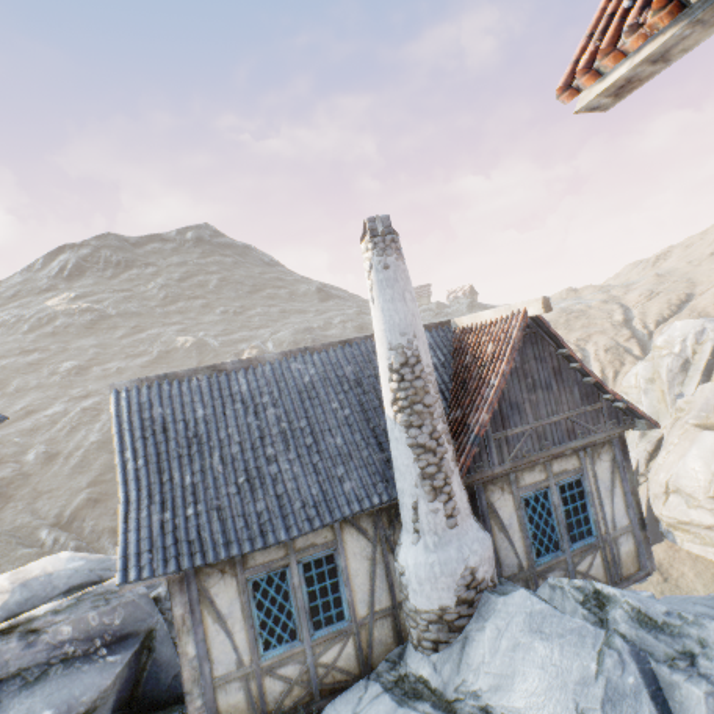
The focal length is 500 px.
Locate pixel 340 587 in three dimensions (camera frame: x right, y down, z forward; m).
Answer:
(-0.25, 4.02, 9.41)

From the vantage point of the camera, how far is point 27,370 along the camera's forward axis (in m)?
60.1

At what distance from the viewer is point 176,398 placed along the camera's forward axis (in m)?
10.3

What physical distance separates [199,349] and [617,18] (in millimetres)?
67243

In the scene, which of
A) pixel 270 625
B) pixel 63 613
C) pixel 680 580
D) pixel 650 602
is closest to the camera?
pixel 650 602

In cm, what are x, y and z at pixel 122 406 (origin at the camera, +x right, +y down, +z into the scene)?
(-446, 88, 1007)

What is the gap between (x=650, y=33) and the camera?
2168 millimetres

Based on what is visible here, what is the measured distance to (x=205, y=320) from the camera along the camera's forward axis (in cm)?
8102

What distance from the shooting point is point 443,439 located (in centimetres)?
882

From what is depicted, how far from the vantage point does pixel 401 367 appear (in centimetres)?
874

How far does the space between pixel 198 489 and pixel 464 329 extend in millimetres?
6693

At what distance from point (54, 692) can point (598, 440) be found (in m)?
10.8

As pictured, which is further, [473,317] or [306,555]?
[473,317]

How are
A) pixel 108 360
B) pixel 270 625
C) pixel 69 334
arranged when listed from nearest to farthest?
1. pixel 270 625
2. pixel 108 360
3. pixel 69 334

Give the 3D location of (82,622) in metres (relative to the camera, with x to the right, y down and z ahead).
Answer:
(-4.88, 4.67, 9.87)

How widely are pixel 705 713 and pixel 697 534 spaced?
26766 mm

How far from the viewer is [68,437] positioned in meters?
43.8

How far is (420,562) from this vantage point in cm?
862

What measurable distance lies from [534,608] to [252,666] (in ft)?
15.3

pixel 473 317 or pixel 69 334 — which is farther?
pixel 69 334

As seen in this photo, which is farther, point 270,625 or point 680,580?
point 680,580

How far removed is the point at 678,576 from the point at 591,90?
30.5 m

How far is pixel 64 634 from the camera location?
9743 mm
